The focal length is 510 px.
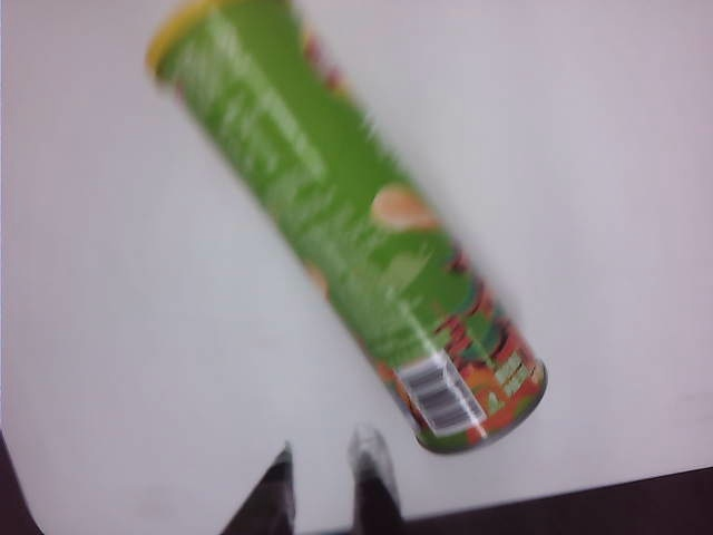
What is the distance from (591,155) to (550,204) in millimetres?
31

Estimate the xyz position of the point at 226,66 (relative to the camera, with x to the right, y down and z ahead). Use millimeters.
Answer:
(-51, -74, 189)

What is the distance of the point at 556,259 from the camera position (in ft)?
0.880

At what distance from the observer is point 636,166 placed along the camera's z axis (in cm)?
26.1

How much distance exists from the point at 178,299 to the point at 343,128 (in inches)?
5.45

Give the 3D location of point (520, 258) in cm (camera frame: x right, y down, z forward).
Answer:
(8.4, -0.4, 26.9)

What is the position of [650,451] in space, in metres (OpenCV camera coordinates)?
(0.159, 0.103, 0.281)

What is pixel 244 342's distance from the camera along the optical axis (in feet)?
0.908

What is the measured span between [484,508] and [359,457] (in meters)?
0.077

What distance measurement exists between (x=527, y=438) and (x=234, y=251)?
0.191 meters

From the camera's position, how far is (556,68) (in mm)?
258

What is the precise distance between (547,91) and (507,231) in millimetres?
73

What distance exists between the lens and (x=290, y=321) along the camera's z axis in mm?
275

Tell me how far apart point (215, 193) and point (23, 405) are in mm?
162

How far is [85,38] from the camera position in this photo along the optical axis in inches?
10.19

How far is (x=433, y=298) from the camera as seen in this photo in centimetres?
20.4

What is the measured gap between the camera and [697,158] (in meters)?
0.260

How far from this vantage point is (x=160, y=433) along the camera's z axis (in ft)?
0.935
